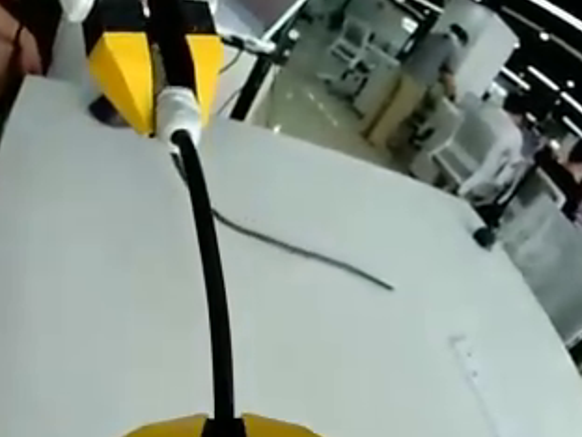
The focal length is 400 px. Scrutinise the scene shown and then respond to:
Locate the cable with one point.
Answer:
(211, 303)

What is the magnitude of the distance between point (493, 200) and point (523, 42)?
3.887 meters

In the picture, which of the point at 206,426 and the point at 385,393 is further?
the point at 385,393

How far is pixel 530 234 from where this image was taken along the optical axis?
1.114 meters

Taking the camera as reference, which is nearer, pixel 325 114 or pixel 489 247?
pixel 489 247

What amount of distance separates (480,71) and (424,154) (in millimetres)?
2893

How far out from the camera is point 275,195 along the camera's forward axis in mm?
549

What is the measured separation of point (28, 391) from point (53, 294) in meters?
0.086

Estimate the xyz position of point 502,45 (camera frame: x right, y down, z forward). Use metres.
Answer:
(3.281, -2.490, 4.871)

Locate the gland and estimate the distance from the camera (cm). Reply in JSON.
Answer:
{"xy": [178, 109], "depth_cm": 14.9}

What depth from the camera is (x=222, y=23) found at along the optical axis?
553 mm

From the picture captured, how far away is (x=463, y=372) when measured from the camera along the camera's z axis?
19.18 inches

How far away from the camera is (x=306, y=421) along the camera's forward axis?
0.306 meters

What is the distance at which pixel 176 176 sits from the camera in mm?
458

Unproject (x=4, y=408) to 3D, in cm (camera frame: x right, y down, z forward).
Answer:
(-17.3, 12.2, 17.8)

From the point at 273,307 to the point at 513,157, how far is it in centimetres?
279.6

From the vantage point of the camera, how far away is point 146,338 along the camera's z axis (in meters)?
0.281

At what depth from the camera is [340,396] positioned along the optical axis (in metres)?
0.346

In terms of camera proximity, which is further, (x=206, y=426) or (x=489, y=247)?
(x=489, y=247)
